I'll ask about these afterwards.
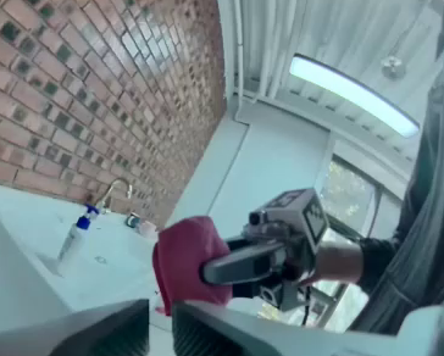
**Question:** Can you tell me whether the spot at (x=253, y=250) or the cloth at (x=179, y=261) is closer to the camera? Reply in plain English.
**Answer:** Of the spot at (x=253, y=250) and the cloth at (x=179, y=261), the camera is closer to the cloth at (x=179, y=261).

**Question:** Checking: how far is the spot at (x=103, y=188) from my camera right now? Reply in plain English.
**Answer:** The spot at (x=103, y=188) appears at a camera distance of 31.5 inches.

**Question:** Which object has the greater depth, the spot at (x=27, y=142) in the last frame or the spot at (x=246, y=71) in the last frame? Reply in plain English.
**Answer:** Comparing how far the spot at (x=27, y=142) in the last frame and the spot at (x=246, y=71) in the last frame are from the camera, the farther is the spot at (x=246, y=71) in the last frame.

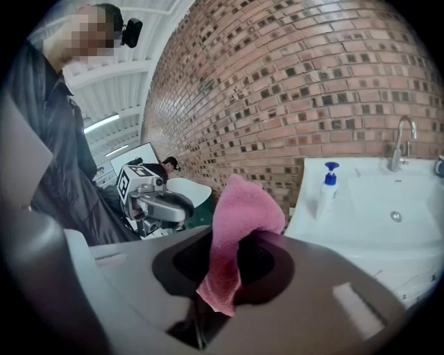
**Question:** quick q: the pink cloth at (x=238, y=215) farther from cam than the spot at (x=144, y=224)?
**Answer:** no

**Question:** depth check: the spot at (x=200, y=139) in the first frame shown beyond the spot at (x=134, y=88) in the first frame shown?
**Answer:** yes

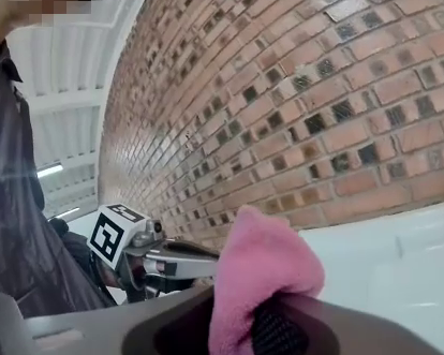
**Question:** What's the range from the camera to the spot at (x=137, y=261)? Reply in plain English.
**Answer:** The camera sees the spot at (x=137, y=261) at a depth of 7.0 inches.

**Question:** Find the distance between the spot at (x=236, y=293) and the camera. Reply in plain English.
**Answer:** Relative to the camera, the spot at (x=236, y=293) sits at a depth of 2.7 inches.

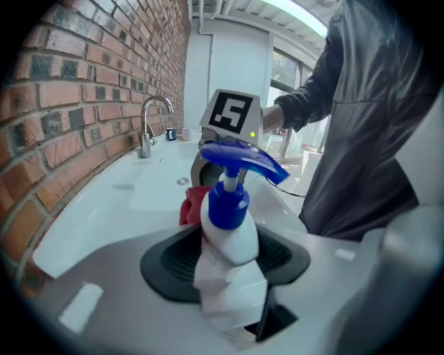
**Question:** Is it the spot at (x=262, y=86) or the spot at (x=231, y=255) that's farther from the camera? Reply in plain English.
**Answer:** Looking at the spot at (x=262, y=86) and the spot at (x=231, y=255), the one further back is the spot at (x=262, y=86).

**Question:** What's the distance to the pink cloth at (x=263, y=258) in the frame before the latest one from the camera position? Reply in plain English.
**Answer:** The pink cloth at (x=263, y=258) in the frame before the latest one lies at roughly 3.0 inches from the camera.

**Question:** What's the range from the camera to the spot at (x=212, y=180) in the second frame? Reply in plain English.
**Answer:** The depth of the spot at (x=212, y=180) in the second frame is 52.7 inches.

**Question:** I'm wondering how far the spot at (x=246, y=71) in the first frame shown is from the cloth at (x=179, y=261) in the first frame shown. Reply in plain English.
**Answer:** The Euclidean distance from the cloth at (x=179, y=261) in the first frame shown to the spot at (x=246, y=71) in the first frame shown measures 99.3 inches.

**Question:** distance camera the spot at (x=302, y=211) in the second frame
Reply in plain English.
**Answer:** The z-distance from the camera to the spot at (x=302, y=211) in the second frame is 16.5 inches.

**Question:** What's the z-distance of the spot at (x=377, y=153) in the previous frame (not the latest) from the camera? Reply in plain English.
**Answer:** Relative to the camera, the spot at (x=377, y=153) in the previous frame (not the latest) sits at a depth of 11.7 inches.

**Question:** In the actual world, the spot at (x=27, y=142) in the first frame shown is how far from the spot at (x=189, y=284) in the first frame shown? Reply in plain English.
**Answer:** The spot at (x=27, y=142) in the first frame shown and the spot at (x=189, y=284) in the first frame shown sit about 25.1 inches from each other.

